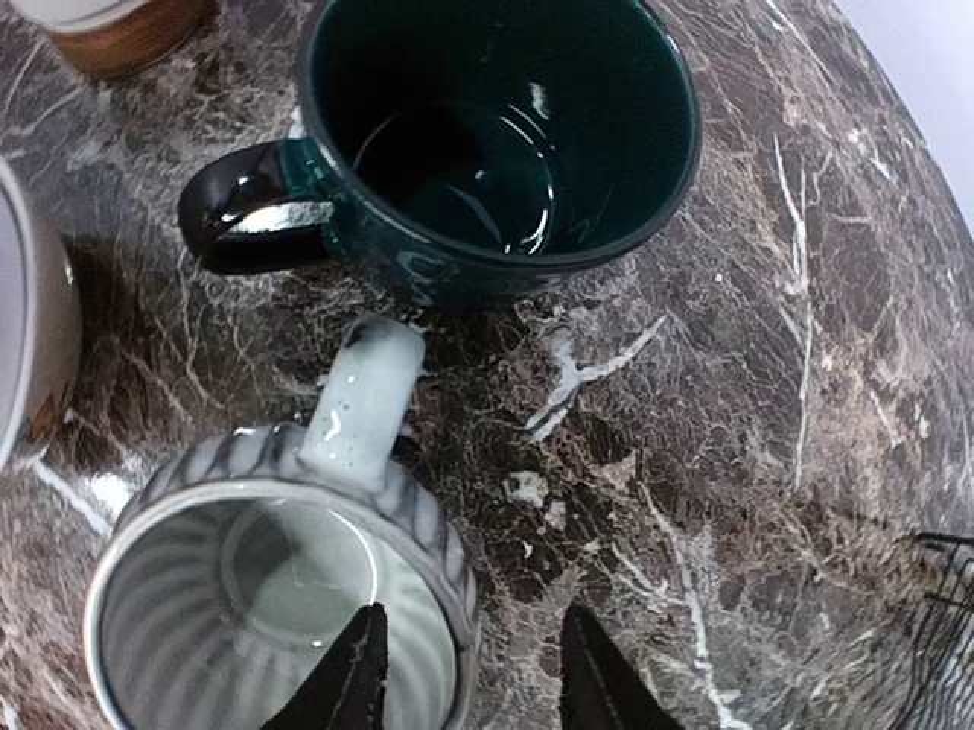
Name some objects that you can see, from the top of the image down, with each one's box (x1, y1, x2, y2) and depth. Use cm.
dark green mug: [178, 0, 700, 307], 17.2 cm
white cup: [0, 160, 82, 468], 9.4 cm

